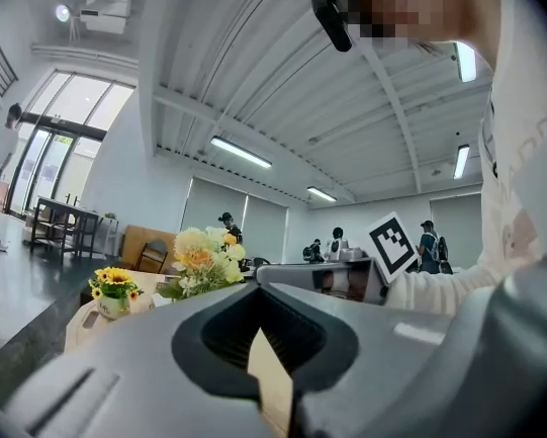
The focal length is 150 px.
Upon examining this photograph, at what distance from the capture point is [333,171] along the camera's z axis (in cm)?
337.9

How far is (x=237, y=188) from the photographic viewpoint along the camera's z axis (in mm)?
4222

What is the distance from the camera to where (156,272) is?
2.63m

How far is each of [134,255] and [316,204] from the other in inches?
225.75

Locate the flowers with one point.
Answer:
(203, 257)

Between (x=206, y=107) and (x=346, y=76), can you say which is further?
(x=206, y=107)

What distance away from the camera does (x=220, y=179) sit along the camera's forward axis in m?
3.90

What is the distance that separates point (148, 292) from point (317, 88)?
7.894ft

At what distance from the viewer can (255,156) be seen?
2471 millimetres

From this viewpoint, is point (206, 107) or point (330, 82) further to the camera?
point (206, 107)

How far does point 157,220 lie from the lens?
291.0 centimetres

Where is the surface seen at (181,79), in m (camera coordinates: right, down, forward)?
(-1.136, -1.786, 1.279)

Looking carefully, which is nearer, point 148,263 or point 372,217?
point 148,263

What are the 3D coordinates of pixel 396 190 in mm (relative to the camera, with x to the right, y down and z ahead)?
(3480, -727, 3692)

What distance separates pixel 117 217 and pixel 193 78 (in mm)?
3104

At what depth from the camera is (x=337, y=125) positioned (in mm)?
2022

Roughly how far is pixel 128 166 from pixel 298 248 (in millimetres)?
5700

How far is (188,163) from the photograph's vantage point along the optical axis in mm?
3307
